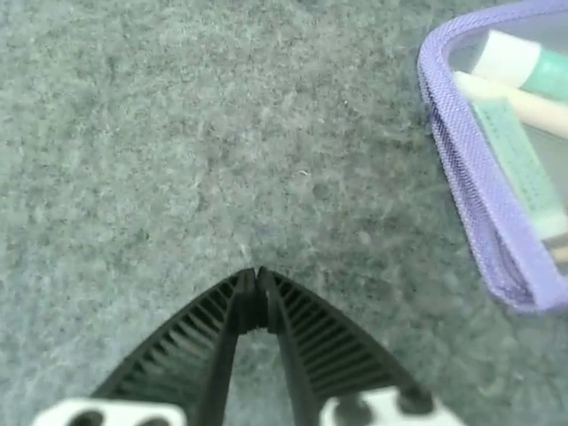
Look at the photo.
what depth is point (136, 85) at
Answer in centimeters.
approx. 16.5 centimeters
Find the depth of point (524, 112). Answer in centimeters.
approx. 16.2 centimeters
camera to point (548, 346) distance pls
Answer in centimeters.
approx. 15.5 centimeters
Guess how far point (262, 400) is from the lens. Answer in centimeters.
approx. 14.7 centimeters
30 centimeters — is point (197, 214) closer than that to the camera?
yep
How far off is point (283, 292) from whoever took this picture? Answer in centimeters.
approx. 12.2 centimeters
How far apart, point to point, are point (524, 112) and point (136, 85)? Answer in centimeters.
approx. 15.7 centimeters
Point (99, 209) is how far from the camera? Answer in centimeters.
approx. 15.5 centimeters
